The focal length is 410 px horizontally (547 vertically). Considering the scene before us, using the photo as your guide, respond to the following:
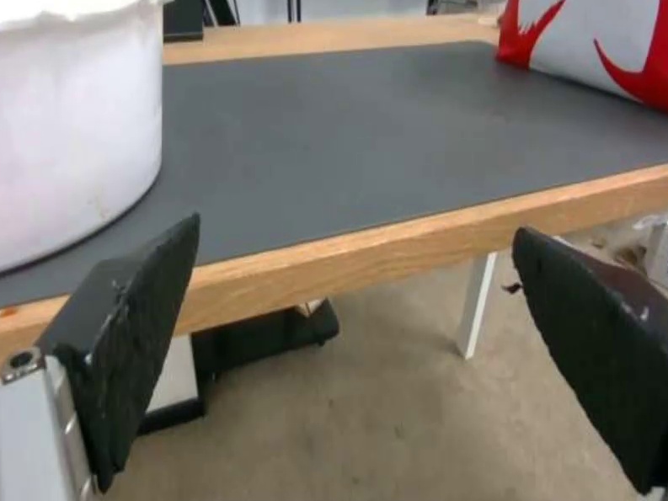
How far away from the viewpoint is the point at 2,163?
178mm

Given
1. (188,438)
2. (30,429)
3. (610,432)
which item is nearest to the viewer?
(30,429)

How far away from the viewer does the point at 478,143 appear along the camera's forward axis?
35.0 centimetres

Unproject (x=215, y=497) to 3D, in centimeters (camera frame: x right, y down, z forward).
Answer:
(-28.2, 43.9, 96.5)

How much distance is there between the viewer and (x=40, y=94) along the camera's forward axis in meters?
0.18

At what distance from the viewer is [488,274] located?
1215 mm

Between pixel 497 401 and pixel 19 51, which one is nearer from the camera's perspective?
pixel 19 51

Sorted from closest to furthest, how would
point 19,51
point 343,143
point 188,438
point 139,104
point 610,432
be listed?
point 610,432 < point 19,51 < point 139,104 < point 343,143 < point 188,438

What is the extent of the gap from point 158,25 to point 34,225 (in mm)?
111

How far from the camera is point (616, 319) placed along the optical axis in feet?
0.30

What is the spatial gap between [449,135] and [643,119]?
0.667ft

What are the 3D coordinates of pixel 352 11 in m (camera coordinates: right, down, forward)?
(0.137, -1.351, 3.059)

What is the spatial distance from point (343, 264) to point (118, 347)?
16.2cm

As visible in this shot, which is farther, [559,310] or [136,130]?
[136,130]

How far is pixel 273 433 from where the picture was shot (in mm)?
1086

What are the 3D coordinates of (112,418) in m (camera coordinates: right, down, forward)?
(-0.045, 0.026, 0.082)

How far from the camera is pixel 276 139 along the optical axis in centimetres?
34.5

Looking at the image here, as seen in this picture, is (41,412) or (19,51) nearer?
(41,412)

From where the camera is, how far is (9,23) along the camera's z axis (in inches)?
6.12

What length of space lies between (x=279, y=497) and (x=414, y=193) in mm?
847

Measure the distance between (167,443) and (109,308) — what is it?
111.2 centimetres

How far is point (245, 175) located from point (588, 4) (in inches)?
14.63

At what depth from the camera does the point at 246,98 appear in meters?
0.43
